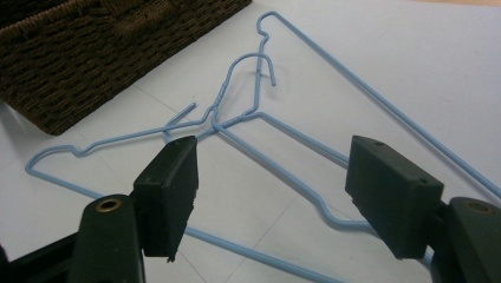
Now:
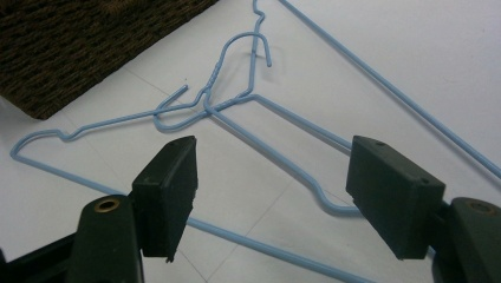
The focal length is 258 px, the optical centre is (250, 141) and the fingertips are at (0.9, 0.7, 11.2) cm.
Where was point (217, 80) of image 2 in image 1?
[224, 98]
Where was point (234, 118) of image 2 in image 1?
[240, 135]
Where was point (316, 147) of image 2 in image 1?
[319, 164]
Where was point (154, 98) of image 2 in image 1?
[163, 115]
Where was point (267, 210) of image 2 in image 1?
[273, 224]
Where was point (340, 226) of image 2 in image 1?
[344, 240]
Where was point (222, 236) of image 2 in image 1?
[230, 249]
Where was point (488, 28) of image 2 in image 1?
[481, 50]
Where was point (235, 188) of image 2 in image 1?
[242, 202]
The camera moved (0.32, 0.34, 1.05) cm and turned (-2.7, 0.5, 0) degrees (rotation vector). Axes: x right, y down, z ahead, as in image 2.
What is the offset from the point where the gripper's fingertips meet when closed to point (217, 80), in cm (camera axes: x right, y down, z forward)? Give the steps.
In image 1: (224, 98)
Lens distortion: small
With the camera's turn undone = (224, 98) rotated by (2.7, -0.5, 0) degrees = (221, 85)
Parallax in y = 85 - 80 = 5 px, too small to triangulate
Estimated depth ≈ 27.5 cm
Right of the camera = (x - centre x) × depth / focal length = (217 - 250) × 27.5 / 258 = -3.5 cm
Down from the camera = (y - centre y) × depth / focal length = (80 - 141) × 27.5 / 258 = -6.5 cm
From the fingertips = (right, down, depth) - fingertips = (-3.5, -6.5, 27.5) - (0.9, 0.7, 11.2) = (-4.4, -7.2, 16.3) cm
Would closing now pinch that exact spot? no
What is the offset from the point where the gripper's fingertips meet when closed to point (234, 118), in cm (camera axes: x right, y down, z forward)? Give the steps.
In image 1: (240, 135)
Lens distortion: small
With the camera's turn undone = (240, 135) rotated by (2.7, -0.5, 0) degrees = (238, 123)
Parallax in y = 123 - 118 = 5 px, too small to triangulate
Estimated depth ≈ 23.5 cm
Right of the camera = (x - centre x) × depth / focal length = (234 - 250) × 23.5 / 258 = -1.5 cm
Down from the camera = (y - centre y) × depth / focal length = (118 - 141) × 23.5 / 258 = -2.1 cm
From the fingertips = (right, down, depth) - fingertips = (-1.5, -2.1, 23.5) - (0.9, 0.7, 11.2) = (-2.4, -2.8, 12.3) cm
Would closing now pinch that exact spot? no
